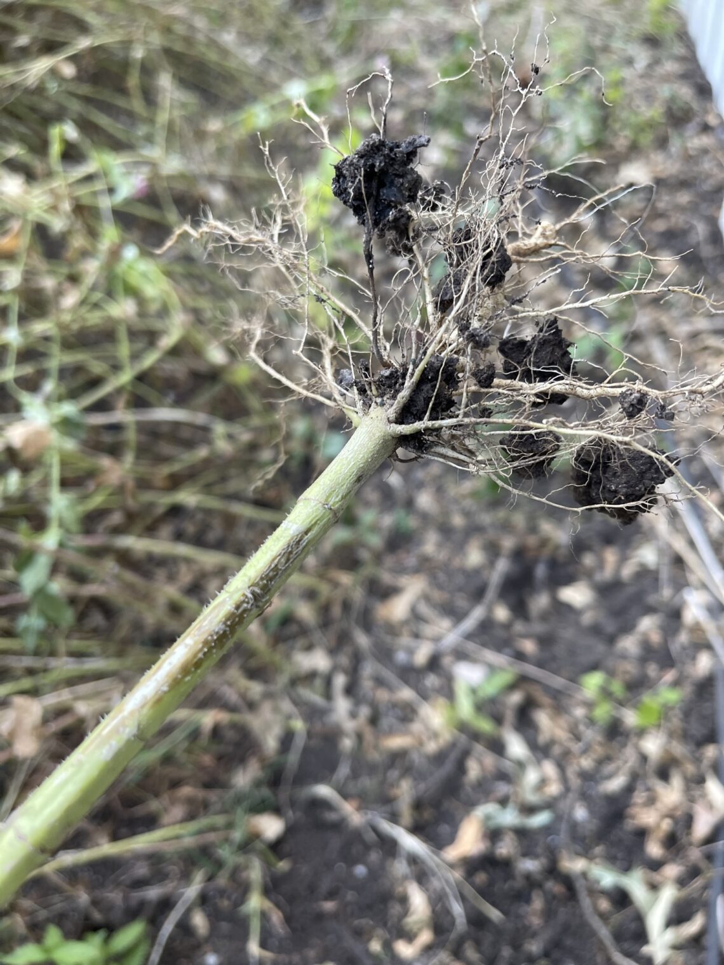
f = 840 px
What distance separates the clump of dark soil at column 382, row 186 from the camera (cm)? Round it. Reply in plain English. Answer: Measured from the camera, the clump of dark soil at column 382, row 186 is 33 cm away.
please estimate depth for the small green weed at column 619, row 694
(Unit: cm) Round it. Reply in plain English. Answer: The z-distance from the camera to the small green weed at column 619, row 694 is 57 cm.
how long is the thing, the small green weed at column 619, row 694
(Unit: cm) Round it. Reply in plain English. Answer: The actual length of the small green weed at column 619, row 694 is close to 6 cm.
